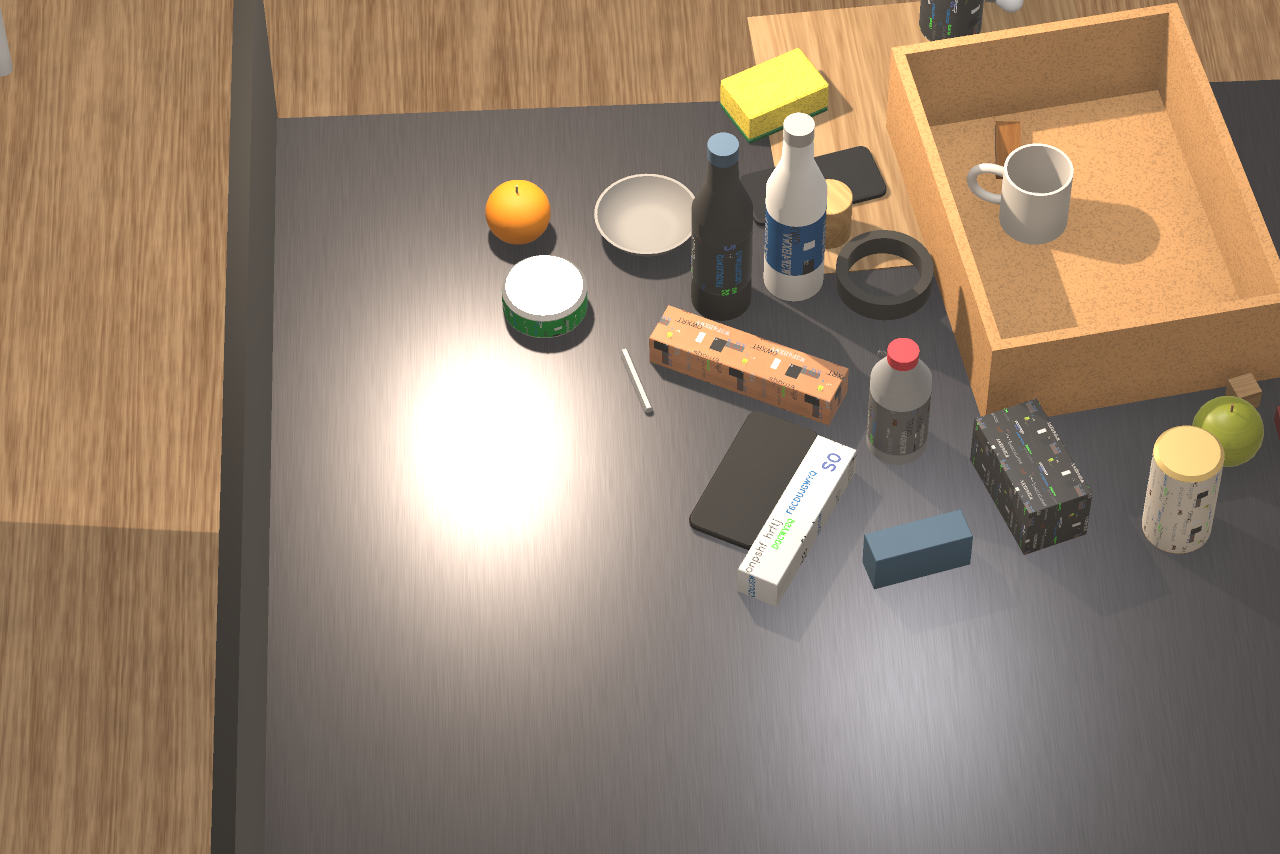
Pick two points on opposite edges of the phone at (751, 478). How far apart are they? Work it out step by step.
True size ≈ 6.8 cm
Edge pixels: (721, 461), (780, 495)
Size in the image = √((780 − 721)² + (495 − 461)²) = 68 px
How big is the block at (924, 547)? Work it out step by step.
True size ≈ 10.6 cm
Edge pixels: (863, 563), (972, 535)
Size in the image = √((972 − 863)² + (563 − 535)²) = 113 px
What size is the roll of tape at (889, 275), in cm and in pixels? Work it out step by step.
True size ≈ 9.6 cm
Edge pixels: (836, 275), (932, 275)
Size in the image = 932 − 836 = 96 px
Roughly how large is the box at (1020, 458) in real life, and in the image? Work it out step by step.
True size ≈ 14.0 cm
Edge pixels: (994, 412), (1066, 540)
Size in the image = √((1066 − 994)² + (540 − 412)²) = 147 px
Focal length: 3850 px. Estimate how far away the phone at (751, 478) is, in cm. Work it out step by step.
Depth = focal length × true size / size in the image = 3850 × 6.8 / 68 = 385.0 cm
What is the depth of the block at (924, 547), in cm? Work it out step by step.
Depth = focal length × true size / size in the image = 3850 × 10.6 / 113 = 361.2 cm
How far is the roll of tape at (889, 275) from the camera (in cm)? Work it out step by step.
Depth = focal length × true size / size in the image = 3850 × 9.6 / 96 = 385.0 cm
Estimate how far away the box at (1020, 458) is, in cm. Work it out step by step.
Depth = focal length × true size / size in the image = 3850 × 14.0 / 147 = 366.7 cm
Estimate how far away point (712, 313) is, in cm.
382.9
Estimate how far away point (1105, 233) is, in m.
3.895
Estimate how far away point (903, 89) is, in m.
3.866
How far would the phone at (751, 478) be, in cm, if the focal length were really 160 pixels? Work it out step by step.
Depth = focal length × true size / size in the image = 160 × 6.8 / 68 = 16.0 cm
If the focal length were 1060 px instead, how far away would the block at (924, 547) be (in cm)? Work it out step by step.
Depth = focal length × true size / size in the image = 1060 × 10.6 / 113 = 99.4 cm
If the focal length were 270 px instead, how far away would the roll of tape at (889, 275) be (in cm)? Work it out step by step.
Depth = focal length × true size / size in the image = 270 × 9.6 / 96 = 27.0 cm
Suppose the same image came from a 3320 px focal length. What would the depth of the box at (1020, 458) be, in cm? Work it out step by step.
Depth = focal length × true size / size in the image = 3320 × 14.0 / 147 = 316.2 cm
